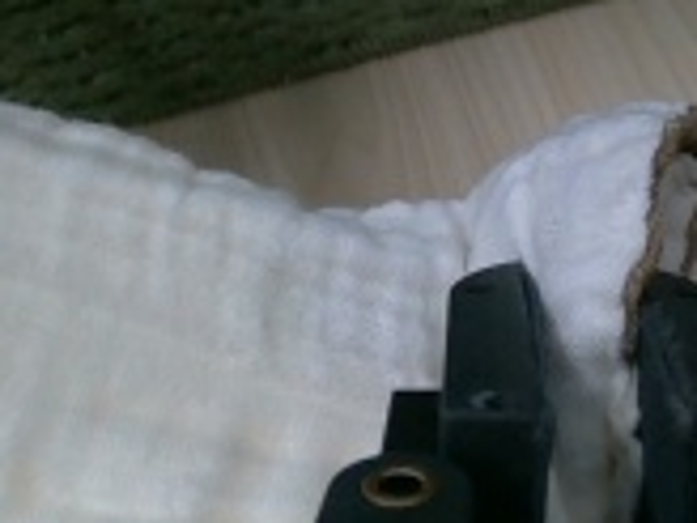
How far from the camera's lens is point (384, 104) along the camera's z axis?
0.985ft

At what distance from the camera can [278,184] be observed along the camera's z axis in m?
0.296

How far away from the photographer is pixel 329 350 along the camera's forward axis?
0.099 m

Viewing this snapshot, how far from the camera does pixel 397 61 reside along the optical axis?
1.011ft

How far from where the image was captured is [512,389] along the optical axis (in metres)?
0.073

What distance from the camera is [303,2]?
0.283m

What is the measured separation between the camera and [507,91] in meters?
0.293

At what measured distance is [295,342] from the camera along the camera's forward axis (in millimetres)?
99

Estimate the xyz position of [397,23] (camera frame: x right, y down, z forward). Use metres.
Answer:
(0.017, -0.076, 0.297)

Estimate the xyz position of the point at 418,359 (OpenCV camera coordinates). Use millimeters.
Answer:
(8, 10, 98)

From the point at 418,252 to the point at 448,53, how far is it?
0.218 meters

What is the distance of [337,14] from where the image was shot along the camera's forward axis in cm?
29.0

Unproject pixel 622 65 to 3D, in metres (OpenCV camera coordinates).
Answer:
(0.089, -0.063, 0.289)
